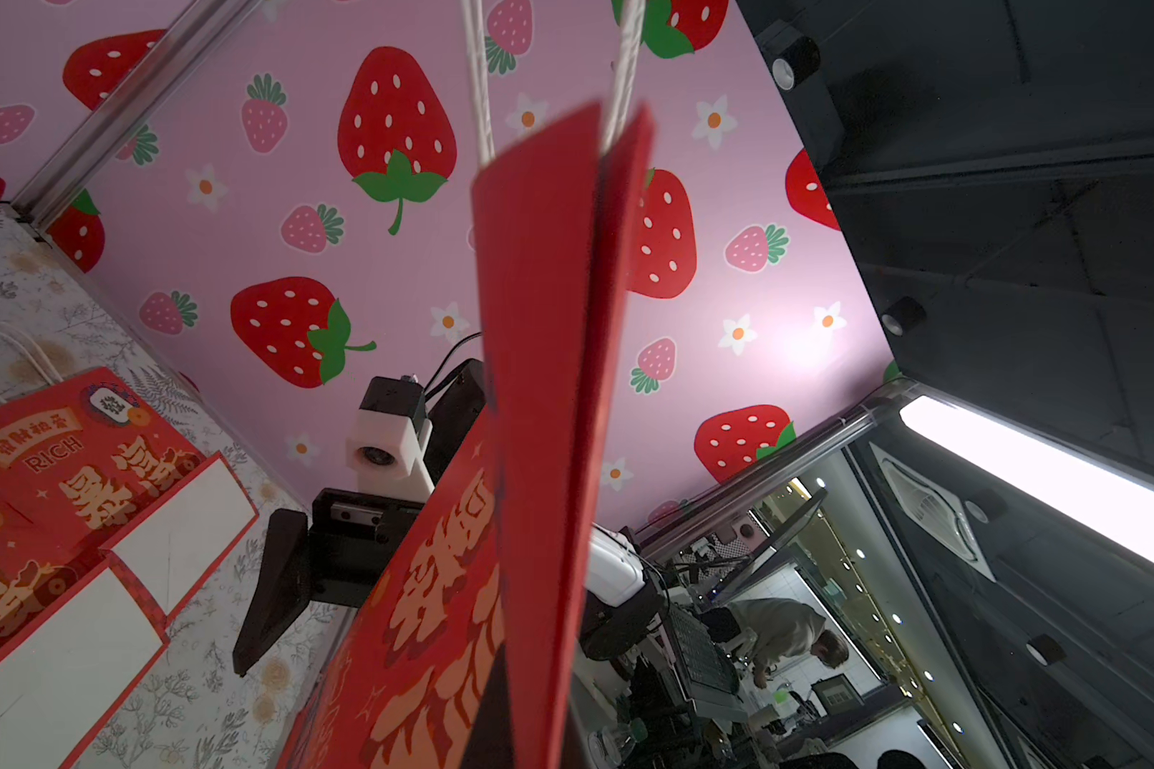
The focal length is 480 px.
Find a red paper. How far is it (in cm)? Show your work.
Location: (77, 452)
Edges: (15, 505), (124, 384)
Size in pixels = sqrt((124 - 15)^2 + (505 - 384)^2) = 163 px
Actual size: about 18.3 cm
Depth = focal length * actual size / size in pixels = 480 * 18.3 / 163 = 53.9 cm
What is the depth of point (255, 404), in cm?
77.4
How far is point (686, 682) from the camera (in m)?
0.722
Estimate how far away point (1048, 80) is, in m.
1.844
